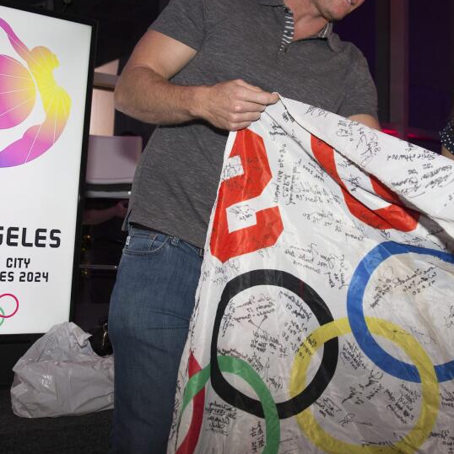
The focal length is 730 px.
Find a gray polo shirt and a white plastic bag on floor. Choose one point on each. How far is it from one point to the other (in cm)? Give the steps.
Gray polo shirt: pixel (229, 56), depth: about 177.4 cm
White plastic bag on floor: pixel (61, 376), depth: about 237.1 cm
Offset across the image: about 110.5 cm
Depth offset = 237.1 - 177.4 = 59.7 cm
Distance = sqrt(offset across the image^2 + depth offset^2) = sqrt(110.5^2 + 59.7^2) = 125.6 cm
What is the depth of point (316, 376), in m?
1.620
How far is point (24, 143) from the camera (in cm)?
267.4
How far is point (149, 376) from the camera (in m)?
1.634
